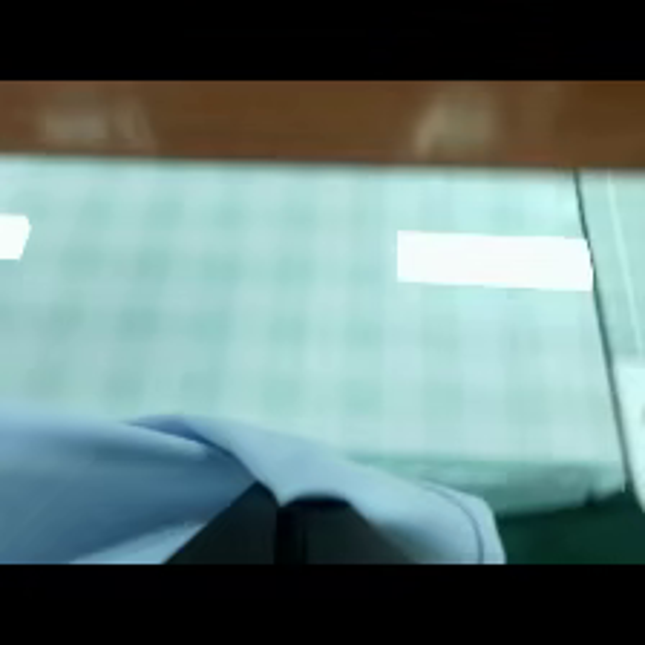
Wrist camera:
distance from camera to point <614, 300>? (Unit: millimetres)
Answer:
Estimated at 690 mm.
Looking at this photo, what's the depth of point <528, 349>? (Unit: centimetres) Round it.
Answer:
It's 67 cm away.
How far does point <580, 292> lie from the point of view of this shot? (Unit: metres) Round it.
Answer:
It's about 0.70 m away.
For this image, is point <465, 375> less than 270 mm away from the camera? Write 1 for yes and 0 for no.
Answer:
0
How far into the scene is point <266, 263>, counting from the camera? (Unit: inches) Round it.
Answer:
That's 29 in.
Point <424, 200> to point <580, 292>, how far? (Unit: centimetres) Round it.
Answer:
Estimated: 20 cm.
